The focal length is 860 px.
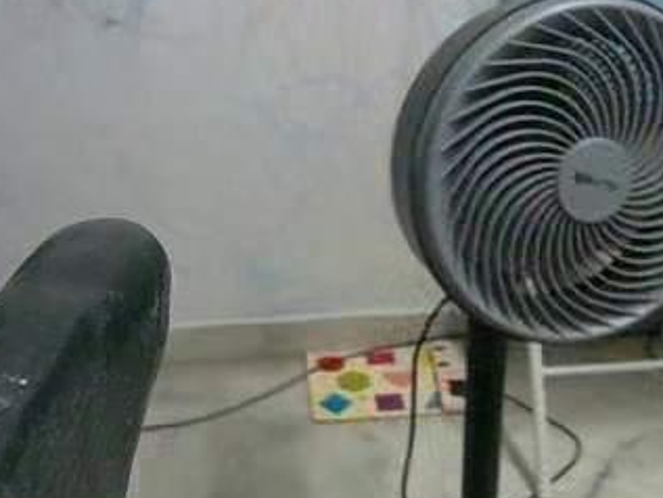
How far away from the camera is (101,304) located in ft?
0.254

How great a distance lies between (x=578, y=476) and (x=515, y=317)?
71.2 centimetres

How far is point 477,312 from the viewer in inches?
23.90

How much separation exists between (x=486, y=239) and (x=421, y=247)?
47mm

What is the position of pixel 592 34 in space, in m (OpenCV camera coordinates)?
(0.182, -0.149, 0.578)

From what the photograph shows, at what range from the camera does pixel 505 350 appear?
2.500ft

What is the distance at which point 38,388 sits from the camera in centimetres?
6.6

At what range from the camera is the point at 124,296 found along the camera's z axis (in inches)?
3.28

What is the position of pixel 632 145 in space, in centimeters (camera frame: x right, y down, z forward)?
(21.9, -7.5, 60.5)

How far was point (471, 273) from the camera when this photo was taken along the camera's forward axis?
23.70 inches

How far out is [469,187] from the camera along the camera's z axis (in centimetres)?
58.5

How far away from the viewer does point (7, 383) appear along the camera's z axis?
0.065 meters

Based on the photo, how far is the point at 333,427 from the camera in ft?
4.331

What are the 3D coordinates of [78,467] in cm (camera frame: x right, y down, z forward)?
(-2.1, 1.8, 7.4)

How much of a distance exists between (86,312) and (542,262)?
568mm
